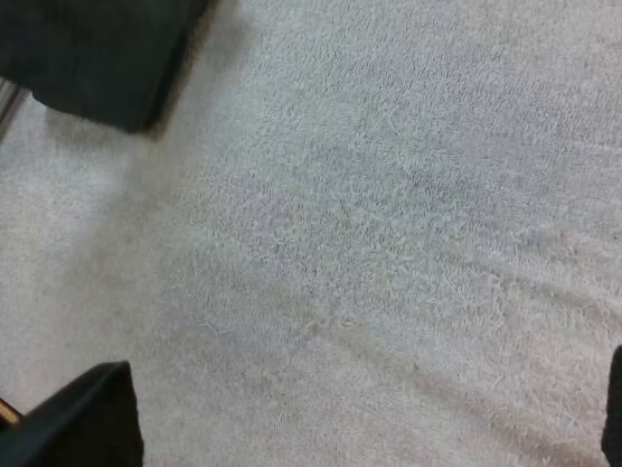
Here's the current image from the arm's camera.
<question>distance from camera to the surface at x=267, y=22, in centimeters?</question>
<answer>52.8</answer>
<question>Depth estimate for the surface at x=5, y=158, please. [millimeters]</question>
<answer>618</answer>
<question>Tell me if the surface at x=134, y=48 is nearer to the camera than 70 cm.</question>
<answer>yes</answer>
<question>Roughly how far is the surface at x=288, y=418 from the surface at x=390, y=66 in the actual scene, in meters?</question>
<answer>0.239</answer>
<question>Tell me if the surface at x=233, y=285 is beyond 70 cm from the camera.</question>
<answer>no</answer>
